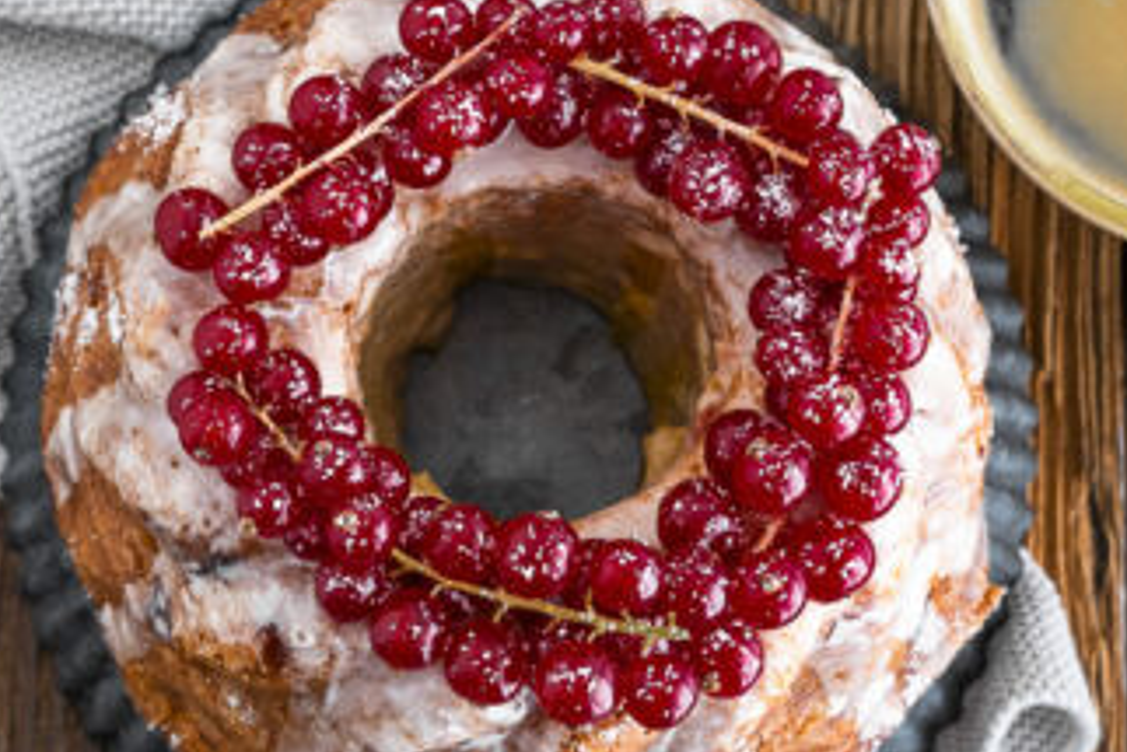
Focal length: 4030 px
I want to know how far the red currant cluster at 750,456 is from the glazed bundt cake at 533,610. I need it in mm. Roughly 41 mm.
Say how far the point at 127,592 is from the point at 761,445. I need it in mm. Roughly 112 mm.
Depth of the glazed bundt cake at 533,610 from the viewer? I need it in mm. Roughly 623 mm.
